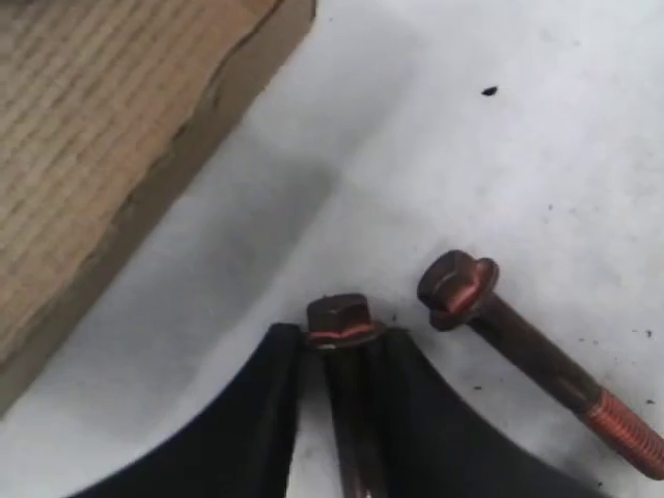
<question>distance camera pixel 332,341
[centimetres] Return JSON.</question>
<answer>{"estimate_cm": 11.0}</answer>
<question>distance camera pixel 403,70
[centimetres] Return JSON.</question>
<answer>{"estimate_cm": 12.8}</answer>
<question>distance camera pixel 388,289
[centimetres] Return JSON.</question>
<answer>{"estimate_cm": 12.6}</answer>
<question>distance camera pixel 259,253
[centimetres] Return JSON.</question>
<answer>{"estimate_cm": 12.4}</answer>
